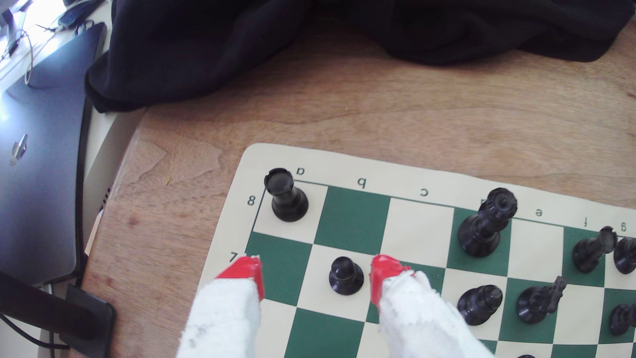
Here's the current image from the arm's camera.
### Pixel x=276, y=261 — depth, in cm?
22.4

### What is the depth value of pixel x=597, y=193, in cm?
22.1

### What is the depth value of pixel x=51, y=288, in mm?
225

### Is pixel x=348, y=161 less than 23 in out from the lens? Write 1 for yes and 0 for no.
1

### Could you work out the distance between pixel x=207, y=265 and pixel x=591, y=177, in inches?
10.0

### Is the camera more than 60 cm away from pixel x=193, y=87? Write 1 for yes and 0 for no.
0

